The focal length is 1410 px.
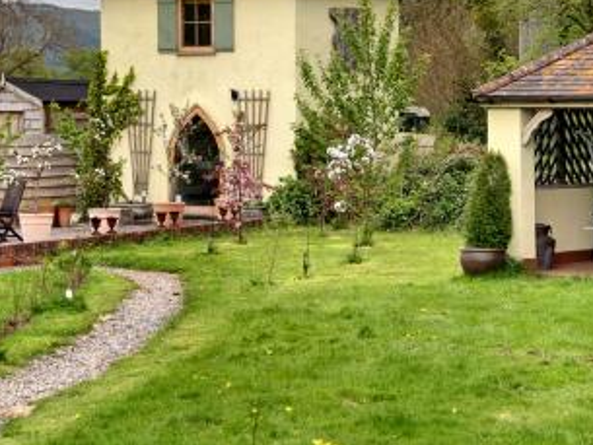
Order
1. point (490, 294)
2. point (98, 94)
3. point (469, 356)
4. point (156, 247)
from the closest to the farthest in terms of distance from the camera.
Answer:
point (469, 356) < point (490, 294) < point (156, 247) < point (98, 94)

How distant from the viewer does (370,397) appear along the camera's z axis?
10.9m

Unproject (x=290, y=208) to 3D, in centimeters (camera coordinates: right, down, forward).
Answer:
(-11, -26, 2705)

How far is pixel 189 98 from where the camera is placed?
93.6 ft

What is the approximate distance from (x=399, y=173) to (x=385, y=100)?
4.61ft

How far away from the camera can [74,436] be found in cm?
986

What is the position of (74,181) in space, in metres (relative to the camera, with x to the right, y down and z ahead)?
(-4.52, -0.83, 28.75)

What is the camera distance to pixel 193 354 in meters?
13.0

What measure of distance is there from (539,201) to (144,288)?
5.46 meters

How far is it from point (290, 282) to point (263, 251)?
13.6 feet

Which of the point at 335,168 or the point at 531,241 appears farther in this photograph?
the point at 335,168

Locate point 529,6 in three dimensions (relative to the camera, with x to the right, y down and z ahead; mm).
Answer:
(4760, -4403, 28702)

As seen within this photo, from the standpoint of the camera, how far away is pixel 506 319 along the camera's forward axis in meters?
14.2

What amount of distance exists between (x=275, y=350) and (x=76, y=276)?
5.91 metres

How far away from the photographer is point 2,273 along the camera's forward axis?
1924cm

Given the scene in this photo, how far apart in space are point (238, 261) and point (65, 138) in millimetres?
7881

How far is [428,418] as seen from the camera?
10.1m

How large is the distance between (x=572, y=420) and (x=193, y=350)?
4.41 m

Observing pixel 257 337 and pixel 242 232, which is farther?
pixel 242 232

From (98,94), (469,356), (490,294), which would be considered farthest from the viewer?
(98,94)

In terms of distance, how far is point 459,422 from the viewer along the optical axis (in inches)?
394

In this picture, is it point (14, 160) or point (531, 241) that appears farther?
point (14, 160)

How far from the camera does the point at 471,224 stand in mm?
18049
